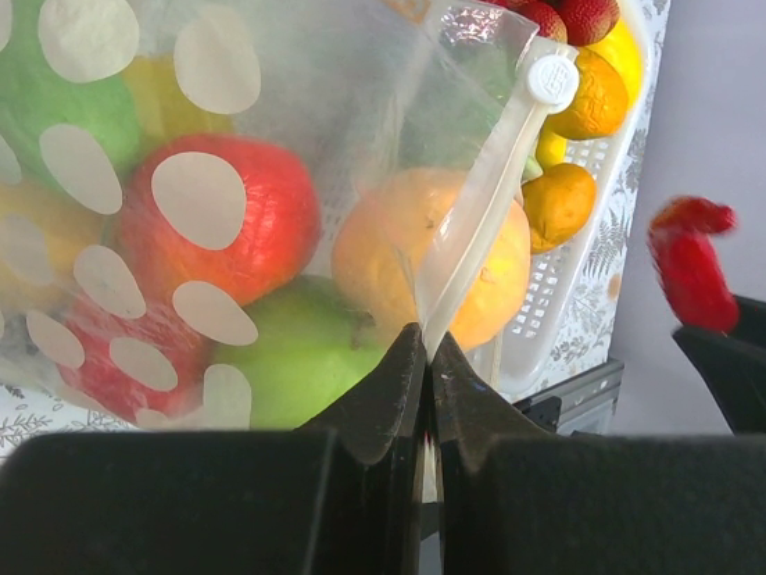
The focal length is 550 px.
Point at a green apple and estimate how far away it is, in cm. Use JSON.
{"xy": [312, 350], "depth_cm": 17.4}
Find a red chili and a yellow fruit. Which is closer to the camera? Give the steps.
Red chili: at (701, 300), depth ≈ 28.4 cm
Yellow fruit: at (559, 197), depth ≈ 43.7 cm
Depths: 28.4 < 43.7
Answer: red chili
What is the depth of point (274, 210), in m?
0.181
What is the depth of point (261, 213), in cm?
18.0
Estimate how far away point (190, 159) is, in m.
0.181
